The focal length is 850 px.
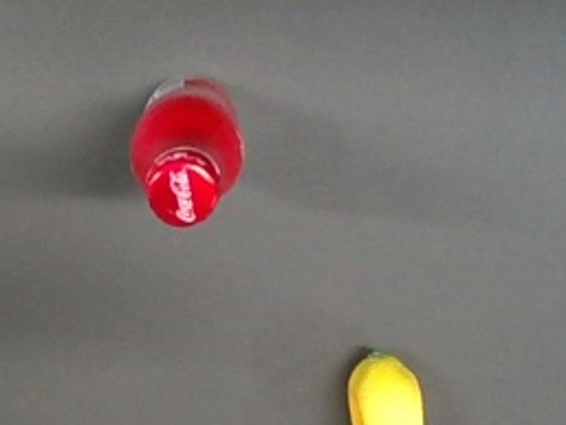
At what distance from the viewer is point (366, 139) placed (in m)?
0.502

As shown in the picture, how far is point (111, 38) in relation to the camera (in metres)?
0.473

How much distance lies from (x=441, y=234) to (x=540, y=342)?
97 millimetres

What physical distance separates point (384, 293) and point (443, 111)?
114 millimetres

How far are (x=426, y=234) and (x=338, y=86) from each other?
0.341 ft

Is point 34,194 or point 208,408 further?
point 208,408

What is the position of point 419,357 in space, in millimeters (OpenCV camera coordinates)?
(84, 91, 539)

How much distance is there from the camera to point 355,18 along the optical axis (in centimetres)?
48.5

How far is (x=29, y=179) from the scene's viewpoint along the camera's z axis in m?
0.487

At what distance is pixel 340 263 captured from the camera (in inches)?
20.42

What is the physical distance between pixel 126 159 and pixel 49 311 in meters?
0.107

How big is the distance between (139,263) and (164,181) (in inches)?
8.06

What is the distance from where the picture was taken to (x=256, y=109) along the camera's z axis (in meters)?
0.491

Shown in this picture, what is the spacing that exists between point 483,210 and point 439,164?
0.130 feet

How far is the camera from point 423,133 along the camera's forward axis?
50.5cm

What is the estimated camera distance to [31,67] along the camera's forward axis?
473 mm

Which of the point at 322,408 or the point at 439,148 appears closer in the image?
the point at 439,148

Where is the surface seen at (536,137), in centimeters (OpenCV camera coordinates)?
(14.5, -4.3, 51.3)

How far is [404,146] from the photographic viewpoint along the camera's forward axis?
1.658 ft

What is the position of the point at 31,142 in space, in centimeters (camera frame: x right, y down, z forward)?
(-14.6, -4.1, 48.2)
